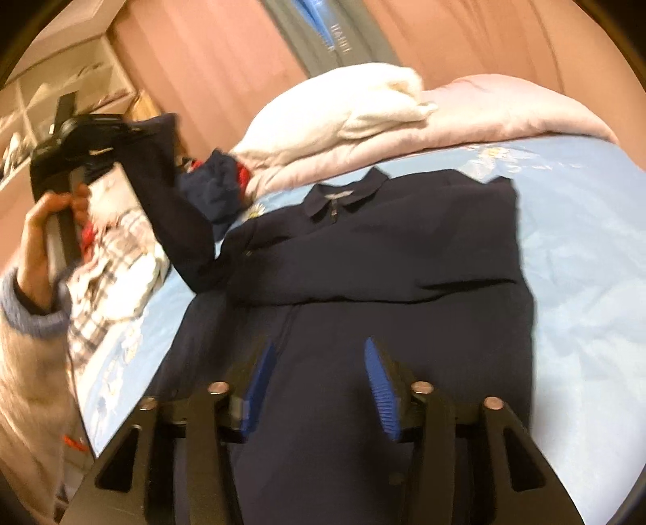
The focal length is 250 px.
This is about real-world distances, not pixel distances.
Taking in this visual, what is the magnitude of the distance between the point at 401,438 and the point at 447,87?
3.002 feet

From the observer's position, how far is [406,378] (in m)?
0.081

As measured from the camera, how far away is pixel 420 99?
0.414 metres

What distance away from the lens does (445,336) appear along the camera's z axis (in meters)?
0.169

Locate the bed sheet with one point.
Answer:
[586, 263]

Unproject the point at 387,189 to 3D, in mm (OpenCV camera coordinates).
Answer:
(99, -133, 365)

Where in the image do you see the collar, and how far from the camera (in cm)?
(343, 194), 40.6 cm

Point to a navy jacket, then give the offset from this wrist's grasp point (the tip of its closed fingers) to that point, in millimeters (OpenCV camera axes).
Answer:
[376,259], offset (50, -52, 110)

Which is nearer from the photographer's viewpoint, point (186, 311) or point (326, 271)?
point (326, 271)

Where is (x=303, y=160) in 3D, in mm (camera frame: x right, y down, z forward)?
(-45, -261, 526)

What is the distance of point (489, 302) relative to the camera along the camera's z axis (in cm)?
16.4

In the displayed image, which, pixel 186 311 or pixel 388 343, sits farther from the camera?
pixel 186 311

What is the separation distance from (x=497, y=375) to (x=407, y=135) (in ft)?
1.549

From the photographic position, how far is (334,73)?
0.414 metres

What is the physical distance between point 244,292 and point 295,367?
0.138m

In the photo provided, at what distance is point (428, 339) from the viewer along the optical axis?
0.577ft

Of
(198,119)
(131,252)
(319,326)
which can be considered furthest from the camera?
(198,119)

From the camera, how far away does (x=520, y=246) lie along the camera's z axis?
21.1 cm

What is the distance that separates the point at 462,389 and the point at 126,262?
0.946 metres

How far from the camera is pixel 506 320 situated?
147mm
